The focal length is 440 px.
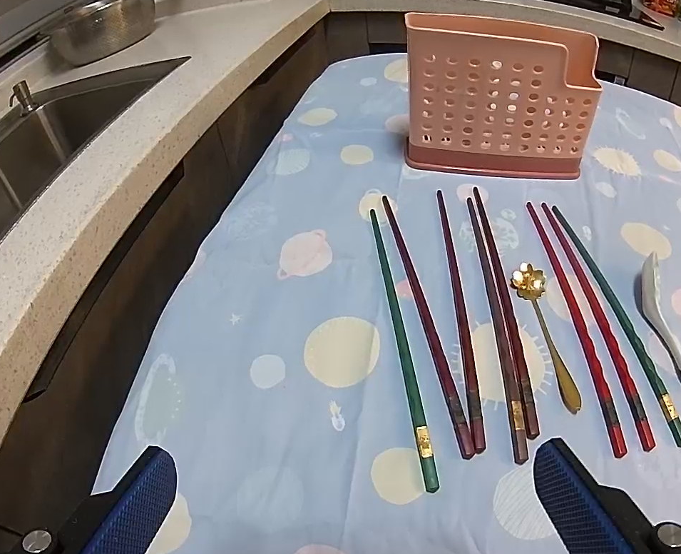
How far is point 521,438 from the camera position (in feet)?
0.762

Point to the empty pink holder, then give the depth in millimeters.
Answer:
(500, 103), 352 millimeters

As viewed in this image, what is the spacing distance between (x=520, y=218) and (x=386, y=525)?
27.7 centimetres

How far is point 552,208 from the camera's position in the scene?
0.371m

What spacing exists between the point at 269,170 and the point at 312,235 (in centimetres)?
11.3

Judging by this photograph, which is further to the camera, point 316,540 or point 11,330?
point 11,330

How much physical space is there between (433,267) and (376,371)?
10.0cm

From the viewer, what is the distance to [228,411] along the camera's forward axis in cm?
26.6

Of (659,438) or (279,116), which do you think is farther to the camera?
(279,116)

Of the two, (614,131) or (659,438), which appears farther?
(614,131)

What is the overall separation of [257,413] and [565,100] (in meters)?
0.363

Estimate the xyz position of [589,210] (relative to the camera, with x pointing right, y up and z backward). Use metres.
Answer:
(0.236, 0.068, -0.369)

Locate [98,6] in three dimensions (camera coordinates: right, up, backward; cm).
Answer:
(-55.0, 63.1, -75.3)

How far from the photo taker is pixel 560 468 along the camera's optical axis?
89 mm

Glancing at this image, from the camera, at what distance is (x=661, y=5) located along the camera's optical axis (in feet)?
2.767

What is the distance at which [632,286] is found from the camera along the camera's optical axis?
12.01 inches

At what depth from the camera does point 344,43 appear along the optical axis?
896mm

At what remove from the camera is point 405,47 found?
0.876 m
